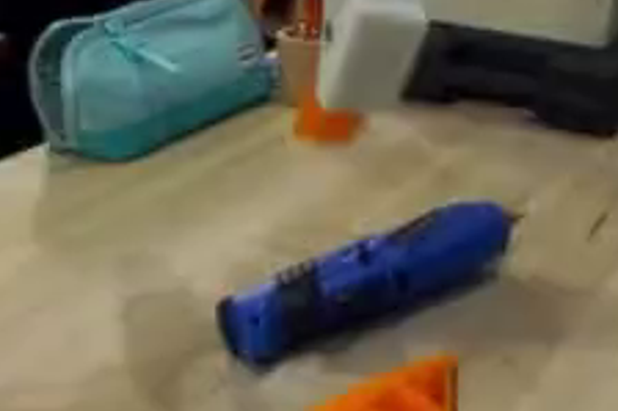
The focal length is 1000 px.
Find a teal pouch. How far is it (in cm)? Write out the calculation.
Position in the image: (147, 70)
Opposite edges: (131, 6), (167, 142)
Size in pixels = √((167 - 131)² + (142 - 6)²) = 141 px
True size ≈ 10.8 cm
Depth = focal length × true size / size in pixels = 1000 × 10.8 / 141 = 76.6 cm
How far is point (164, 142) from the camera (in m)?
0.805
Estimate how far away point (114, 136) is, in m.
0.757
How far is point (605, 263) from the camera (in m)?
0.673
